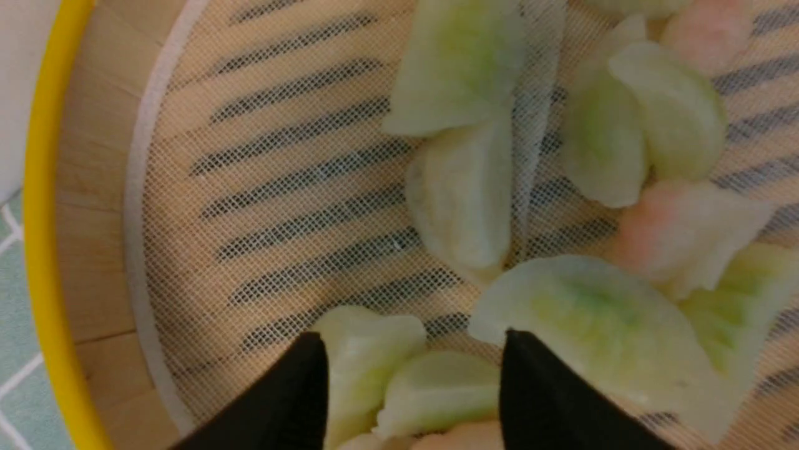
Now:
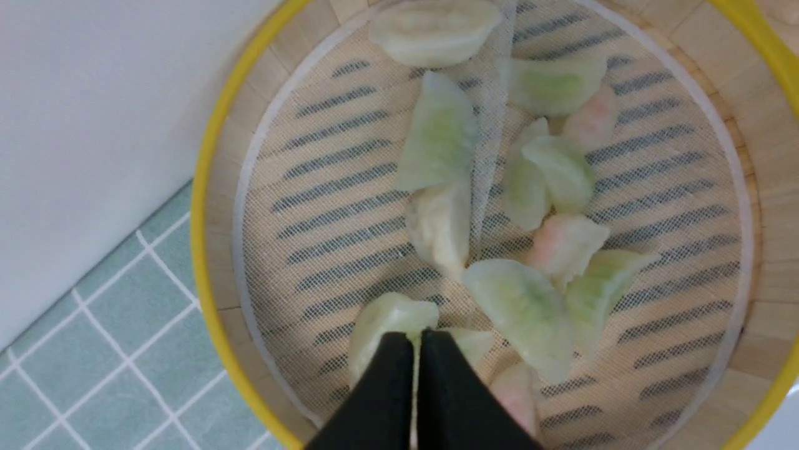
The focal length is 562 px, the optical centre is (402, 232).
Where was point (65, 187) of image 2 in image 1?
out of view
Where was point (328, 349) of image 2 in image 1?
hidden
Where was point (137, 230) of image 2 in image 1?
[6, 204]
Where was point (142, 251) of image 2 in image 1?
[12, 235]
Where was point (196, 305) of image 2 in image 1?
hidden
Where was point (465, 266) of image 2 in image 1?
[505, 266]
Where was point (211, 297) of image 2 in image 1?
[62, 325]
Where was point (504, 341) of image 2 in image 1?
hidden
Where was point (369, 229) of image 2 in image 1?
[347, 203]
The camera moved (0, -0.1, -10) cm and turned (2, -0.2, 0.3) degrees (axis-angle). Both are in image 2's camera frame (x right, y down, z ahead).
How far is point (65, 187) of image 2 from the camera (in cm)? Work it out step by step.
In image 1: out of view, so can't triangulate
Depth ≈ 23.0 cm
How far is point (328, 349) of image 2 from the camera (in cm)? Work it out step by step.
In image 1: hidden, so can't triangulate
Depth ≈ 26.1 cm
